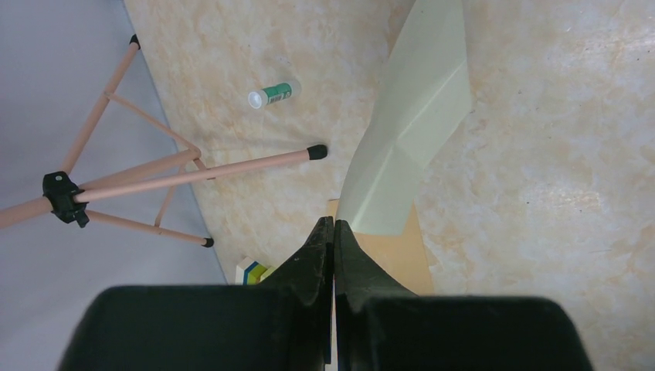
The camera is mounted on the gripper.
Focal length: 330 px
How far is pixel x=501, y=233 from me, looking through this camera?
38.4 cm from the camera.
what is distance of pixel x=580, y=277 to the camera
It's 36.0 cm away.
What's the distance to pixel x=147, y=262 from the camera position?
Approximately 62.7 cm.
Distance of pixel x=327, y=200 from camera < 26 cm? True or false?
false
